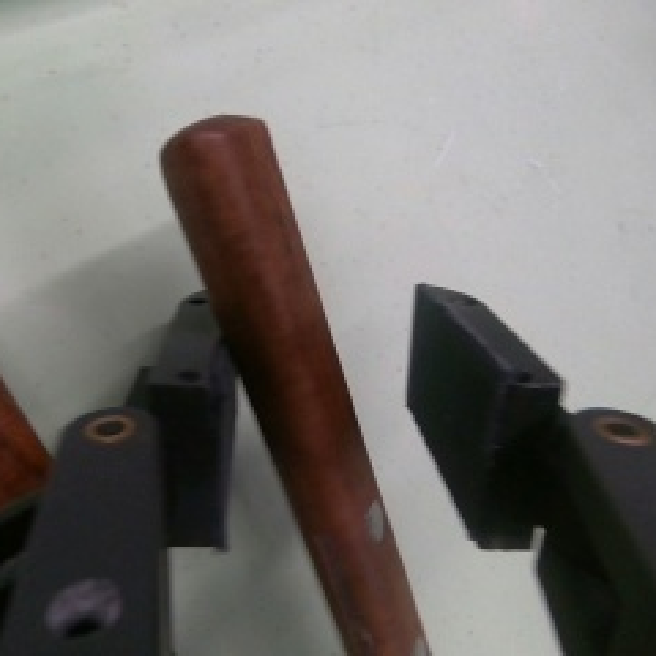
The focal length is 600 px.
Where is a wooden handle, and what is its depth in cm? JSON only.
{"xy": [220, 159], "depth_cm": 6.8}
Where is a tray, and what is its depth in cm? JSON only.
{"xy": [545, 151], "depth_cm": 17.6}
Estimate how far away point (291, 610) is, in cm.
11.5
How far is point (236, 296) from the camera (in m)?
0.074
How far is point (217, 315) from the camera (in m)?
0.078
